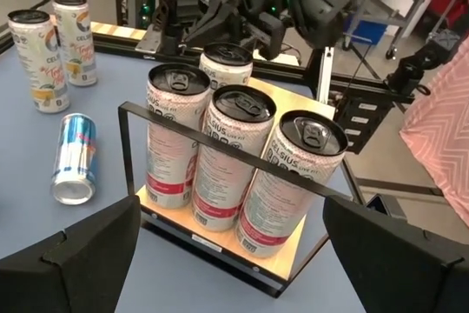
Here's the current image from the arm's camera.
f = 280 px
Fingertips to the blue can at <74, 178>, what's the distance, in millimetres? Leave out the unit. 284
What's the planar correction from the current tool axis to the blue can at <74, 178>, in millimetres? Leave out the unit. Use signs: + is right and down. -171, 81
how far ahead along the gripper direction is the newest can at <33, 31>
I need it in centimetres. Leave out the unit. 32.8
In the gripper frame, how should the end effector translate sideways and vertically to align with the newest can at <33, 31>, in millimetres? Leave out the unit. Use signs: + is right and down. -254, -91
